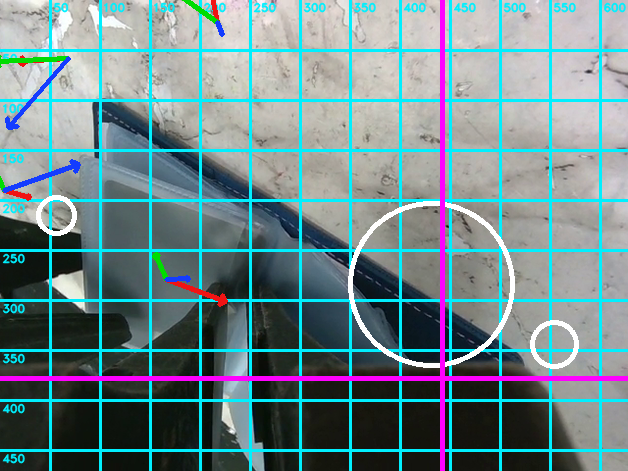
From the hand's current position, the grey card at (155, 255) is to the left.
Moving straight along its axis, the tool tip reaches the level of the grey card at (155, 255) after 0.011 metres.
